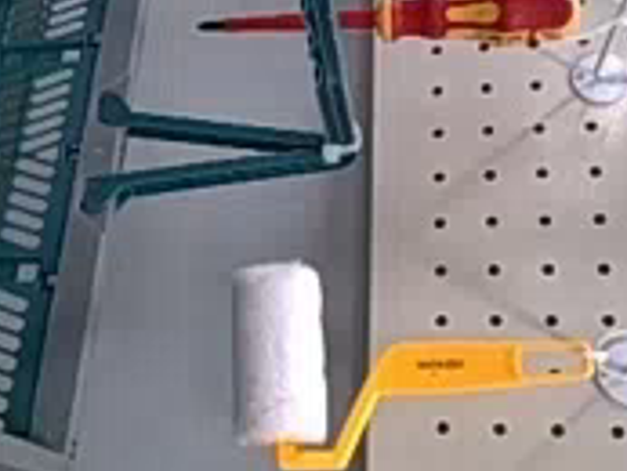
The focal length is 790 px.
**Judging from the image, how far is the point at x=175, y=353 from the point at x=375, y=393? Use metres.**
0.171 metres.

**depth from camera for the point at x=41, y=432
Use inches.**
12.1 inches.

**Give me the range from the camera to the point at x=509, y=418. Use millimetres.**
413 millimetres.

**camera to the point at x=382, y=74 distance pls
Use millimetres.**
497 millimetres.

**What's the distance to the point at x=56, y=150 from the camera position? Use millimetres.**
368 millimetres.

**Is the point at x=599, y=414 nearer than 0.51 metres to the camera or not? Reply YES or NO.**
YES.

